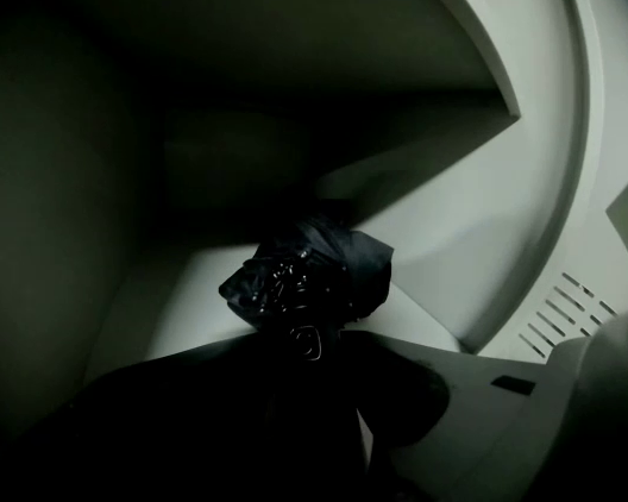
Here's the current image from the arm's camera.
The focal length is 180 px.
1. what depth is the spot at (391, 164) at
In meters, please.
The spot at (391, 164) sits about 0.184 meters away.
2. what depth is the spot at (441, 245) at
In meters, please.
The spot at (441, 245) sits about 0.150 meters away.
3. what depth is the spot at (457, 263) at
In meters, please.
The spot at (457, 263) sits about 0.138 meters away.
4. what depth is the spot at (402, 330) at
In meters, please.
The spot at (402, 330) sits about 0.144 meters away.
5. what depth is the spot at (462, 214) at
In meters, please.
The spot at (462, 214) sits about 0.129 meters away.
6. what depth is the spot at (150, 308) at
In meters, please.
The spot at (150, 308) sits about 0.118 meters away.
